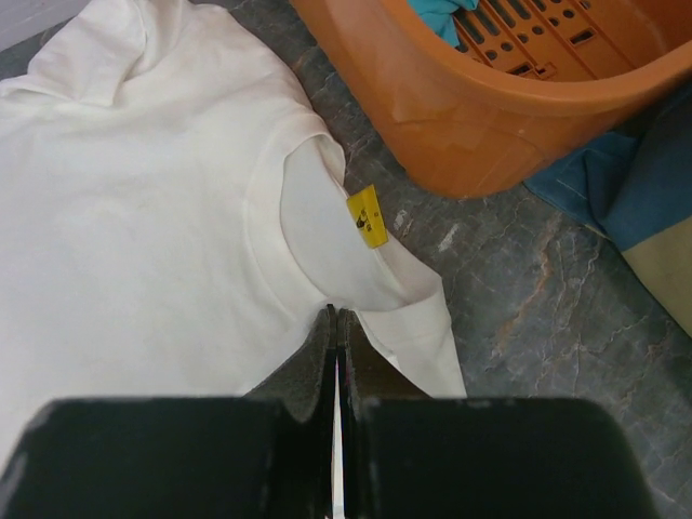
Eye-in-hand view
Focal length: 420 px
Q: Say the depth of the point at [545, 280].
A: 0.317 meters.
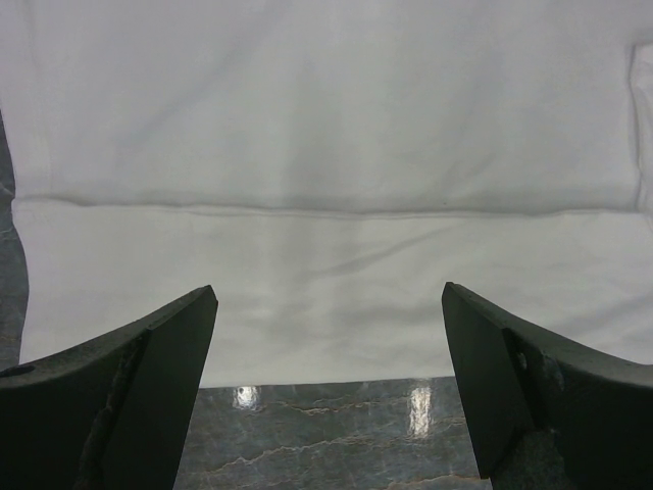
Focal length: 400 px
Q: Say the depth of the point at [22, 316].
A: 0.260 meters.
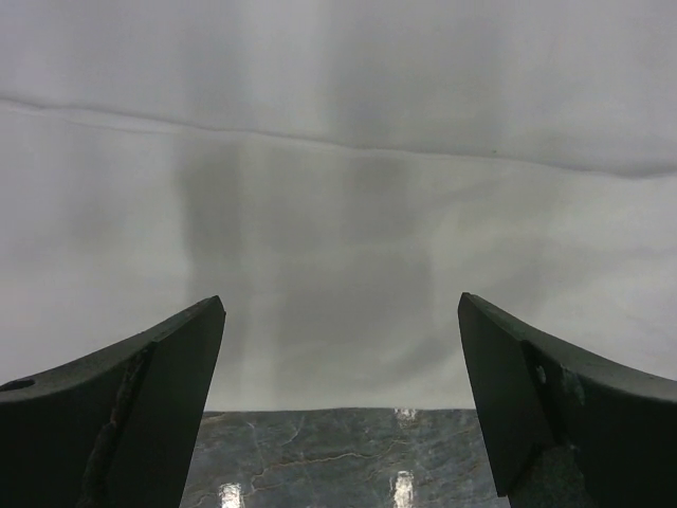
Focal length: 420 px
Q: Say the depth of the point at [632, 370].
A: 0.082 meters.
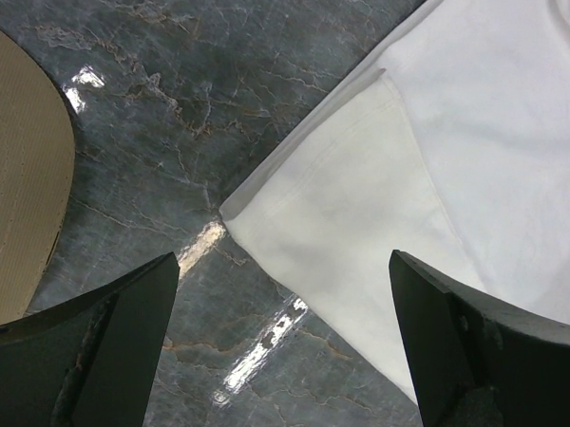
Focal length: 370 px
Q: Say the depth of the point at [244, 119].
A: 0.201 meters.
